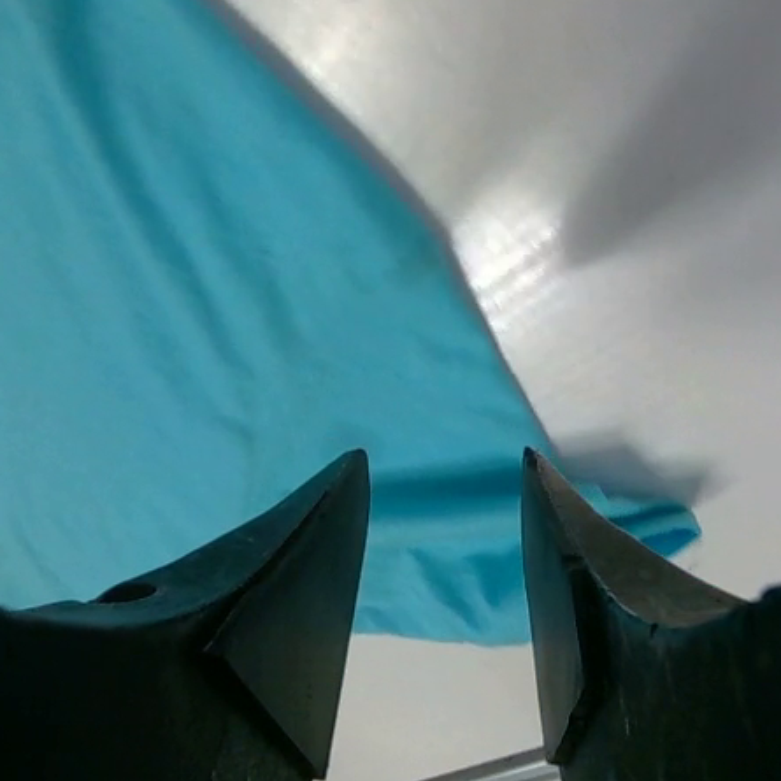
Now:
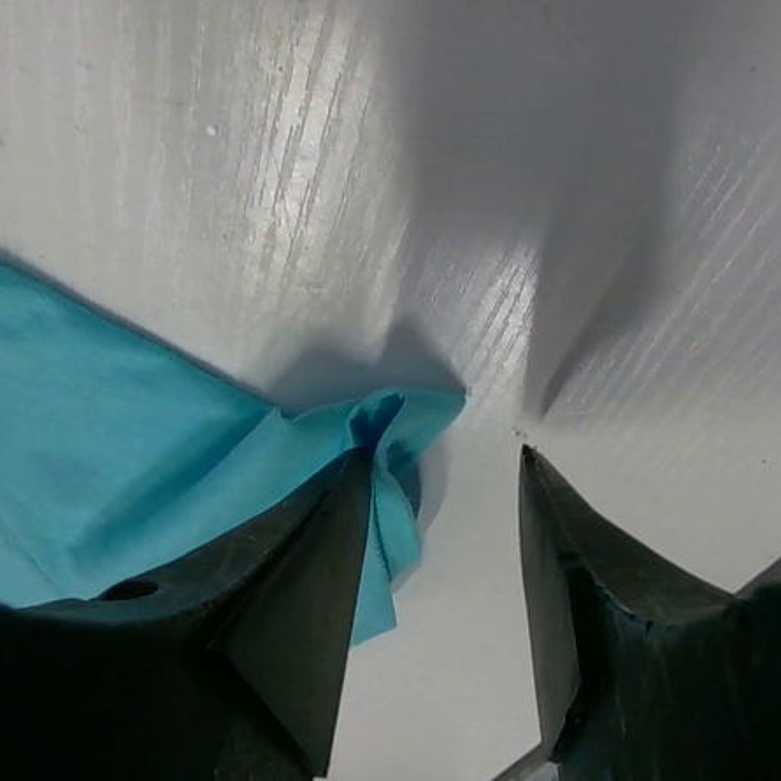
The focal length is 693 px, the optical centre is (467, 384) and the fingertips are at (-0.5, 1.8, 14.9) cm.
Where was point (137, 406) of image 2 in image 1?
[468, 429]
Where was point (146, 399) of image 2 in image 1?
[484, 429]
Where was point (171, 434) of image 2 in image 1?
[465, 453]
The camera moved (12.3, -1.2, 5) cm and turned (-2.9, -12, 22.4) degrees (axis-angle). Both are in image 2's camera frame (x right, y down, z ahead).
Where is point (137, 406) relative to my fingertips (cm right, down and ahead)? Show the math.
In image 1: (468, 429)
Lens distortion: small
Corrected for the turn = (468, 429) rotated by (2.9, 12, -22.4) degrees = (622, 363)
Shift in x = 622 − 137 = 485 px
Pixels from centre = 622 − 467 = 155 px
Depth = (focal length × move right − pixels from centre × move ahead) / shift = (693 × 12.3 − 155 × 5) / 485 = (8523.9 − 775) / 485 = 7748.9 / 485 = 16.0 cm
Right of the camera = (x − centre x) × depth / focal length = (137 − 467) × 16.0 / 693 = -7.6 cm
Down from the camera = (y − centre y) × depth / focal length = (406 − 384) × 16.0 / 693 = 0.5 cm
Offset = (right, down, depth) − fingertips = (-7.6, 0.5, 16.0) − (-0.5, 1.8, 14.9) = (-7.1, -1.3, 1.1) cm
Between the fingers? no
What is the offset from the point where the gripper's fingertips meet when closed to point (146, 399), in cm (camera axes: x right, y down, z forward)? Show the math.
In image 1: (484, 429)
Lens distortion: small
Corrected for the turn = (484, 429) rotated by (2.9, 12, -22.4) degrees = (638, 357)
Shift in x = 638 − 146 = 492 px
Pixels from centre = 638 − 467 = 171 px
Depth = (focal length × move right − pixels from centre × move ahead) / shift = (693 × 12.3 − 171 × 5) / 492 = (8523.9 − 855) / 492 = 7668.9 / 492 = 15.6 cm
Right of the camera = (x − centre x) × depth / focal length = (146 − 467) × 15.6 / 693 = -7.2 cm
Down from the camera = (y − centre y) × depth / focal length = (399 − 384) × 15.6 / 693 = 0.3 cm
Offset = (right, down, depth) − fingertips = (-7.2, 0.3, 15.6) − (-0.5, 1.8, 14.9) = (-6.7, -1.5, 0.7) cm
Between the fingers? no
